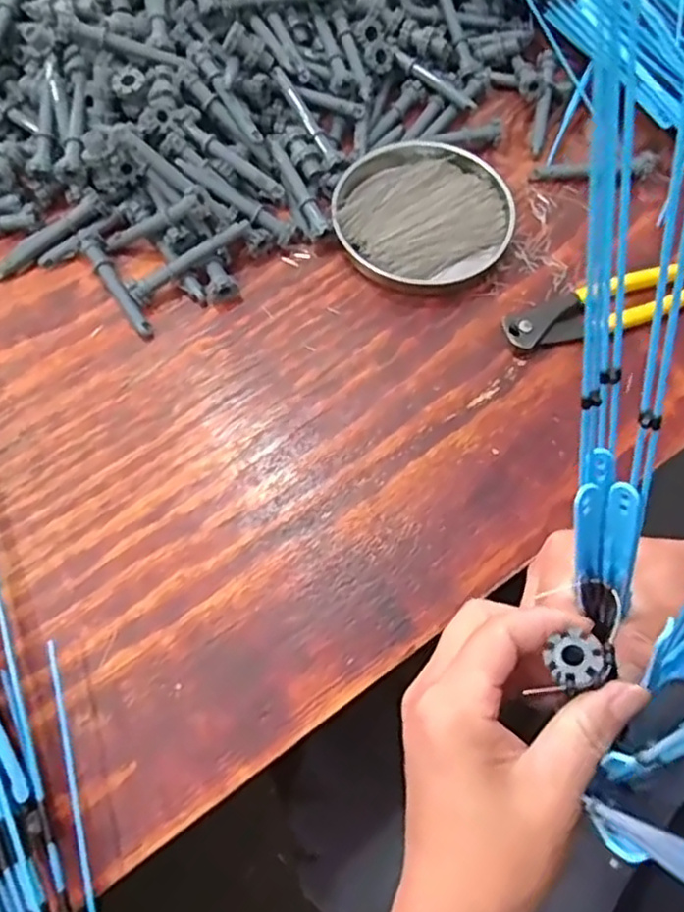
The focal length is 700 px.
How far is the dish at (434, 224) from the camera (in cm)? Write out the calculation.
Edge pixels: (331, 214), (516, 214)
True span ≈ 14.0 cm
Apparent span = 516 − 331 = 185 px
Depth = focal length × true span ÷ apparent span = 700 × 14.0 ÷ 185 = 53.0 cm
